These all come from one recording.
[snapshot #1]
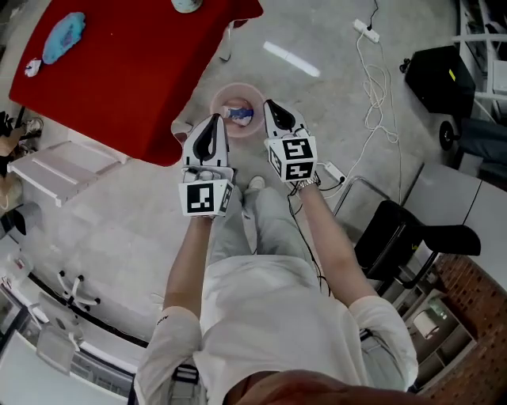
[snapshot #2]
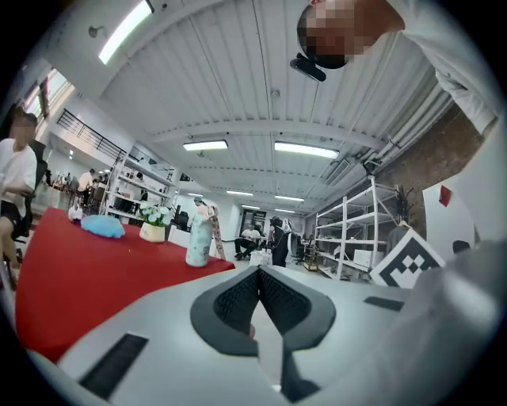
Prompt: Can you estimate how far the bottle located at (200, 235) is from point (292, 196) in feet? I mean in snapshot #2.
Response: Estimated: 15.3 feet.

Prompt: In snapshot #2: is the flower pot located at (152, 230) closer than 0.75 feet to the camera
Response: no

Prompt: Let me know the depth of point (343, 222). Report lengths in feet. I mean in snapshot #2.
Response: Estimated at 7.4 feet.

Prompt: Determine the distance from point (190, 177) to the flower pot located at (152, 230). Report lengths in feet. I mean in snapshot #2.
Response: About 15.3 feet.

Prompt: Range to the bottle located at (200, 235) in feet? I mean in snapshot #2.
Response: It's roughly 1.1 feet from the lens.

